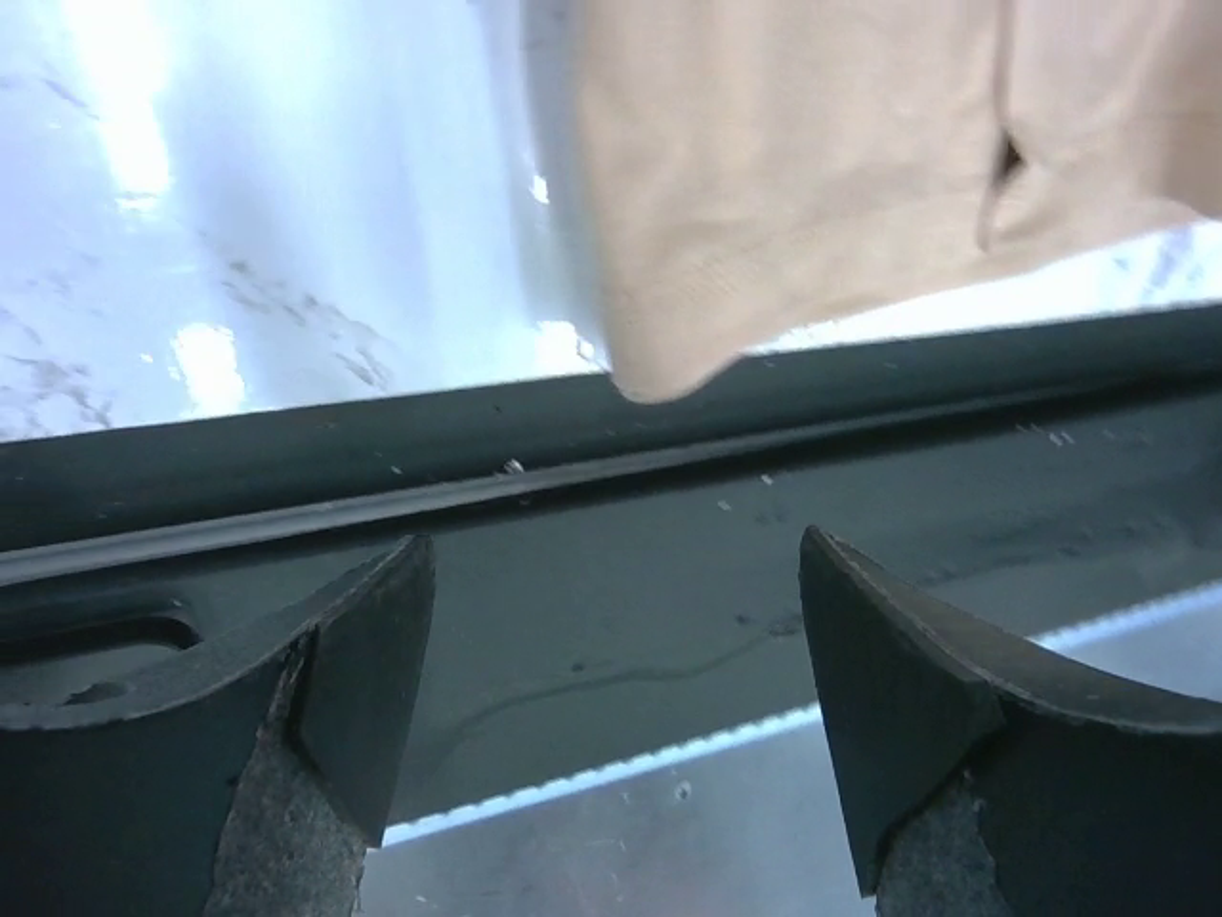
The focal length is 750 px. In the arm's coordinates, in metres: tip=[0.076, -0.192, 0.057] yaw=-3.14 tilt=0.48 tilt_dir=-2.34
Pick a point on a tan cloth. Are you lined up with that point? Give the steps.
Tan cloth: at (791, 157)
Spot straight below the gripper: (543, 433)
Error right in the picture ≈ 0.063 m
Error up in the picture ≈ 0.063 m
Picture right, in the arm's axes = (cos(yaw), sin(yaw)) = (cos(-3.14), sin(-3.14)) = (-1.000, -0.002)
Picture up, in the arm's axes = (-sin(yaw), cos(yaw)) = (0.002, -1.000)
Move = error right * picture right + error up * picture up = 0.063 * (-1.000, -0.002) + 0.063 * (0.002, -1.000) = (-0.063, -0.063) m
Goal = tip + move = (0.076, -0.192) + (-0.063, -0.063) = (0.013, -0.255) m
Length of the move = sqrt((-0.063)^2 + (-0.063)^2) = 0.089 m
Lined up (within 0.02 m)? 0.089 >= 0.02, so no
